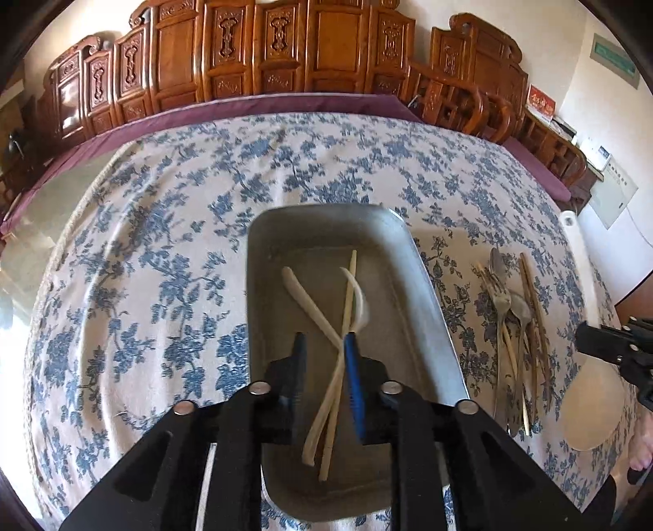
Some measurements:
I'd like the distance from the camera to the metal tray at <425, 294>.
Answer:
16.9cm
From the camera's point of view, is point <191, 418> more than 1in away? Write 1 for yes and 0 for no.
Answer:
1
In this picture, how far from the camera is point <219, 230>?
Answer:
24.2cm
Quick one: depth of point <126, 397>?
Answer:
14.0cm
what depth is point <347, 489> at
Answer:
12.7cm
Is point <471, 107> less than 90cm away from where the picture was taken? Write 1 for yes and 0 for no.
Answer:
1
